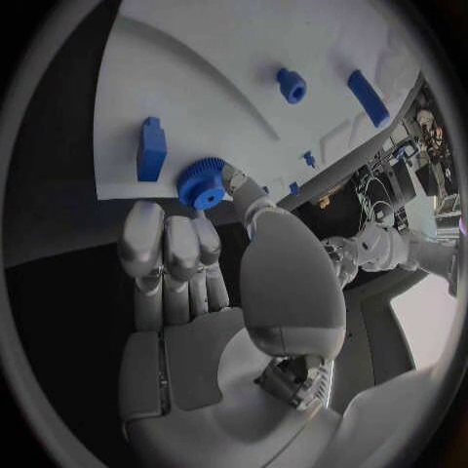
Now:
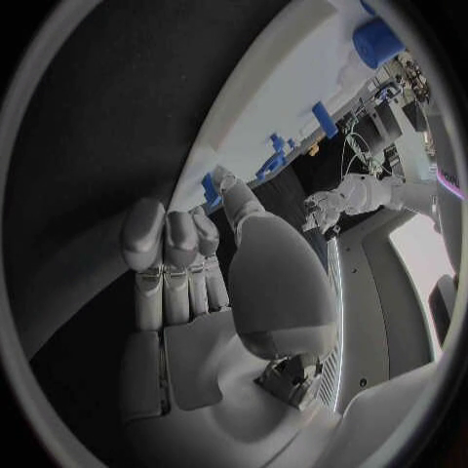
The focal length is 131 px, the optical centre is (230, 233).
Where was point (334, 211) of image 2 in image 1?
[352, 263]
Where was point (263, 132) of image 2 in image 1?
[259, 40]
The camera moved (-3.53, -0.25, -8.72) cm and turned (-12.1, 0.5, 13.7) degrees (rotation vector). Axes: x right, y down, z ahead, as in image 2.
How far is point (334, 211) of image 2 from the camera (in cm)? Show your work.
In image 1: (352, 263)
Lens distortion: too large to triangulate
Depth ~ 31.9 cm
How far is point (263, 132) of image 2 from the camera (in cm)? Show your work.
In image 1: (259, 40)
Lens distortion: too large to triangulate
Depth ~ 10.5 cm
